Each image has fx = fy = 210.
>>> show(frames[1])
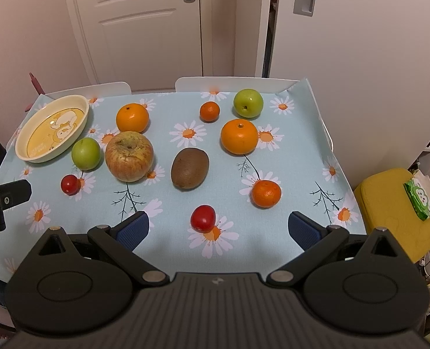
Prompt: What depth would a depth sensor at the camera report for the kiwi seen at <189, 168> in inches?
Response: About 11 in

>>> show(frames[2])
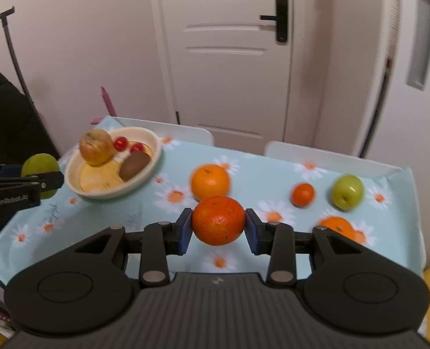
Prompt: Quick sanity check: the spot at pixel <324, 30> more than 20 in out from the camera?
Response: Yes

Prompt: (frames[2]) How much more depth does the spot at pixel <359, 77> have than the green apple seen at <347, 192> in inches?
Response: About 4 in

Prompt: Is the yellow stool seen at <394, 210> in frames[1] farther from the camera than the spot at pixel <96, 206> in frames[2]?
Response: Yes

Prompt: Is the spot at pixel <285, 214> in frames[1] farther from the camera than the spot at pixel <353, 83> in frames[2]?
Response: No

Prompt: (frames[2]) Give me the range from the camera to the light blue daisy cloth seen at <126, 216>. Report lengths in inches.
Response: About 13 in

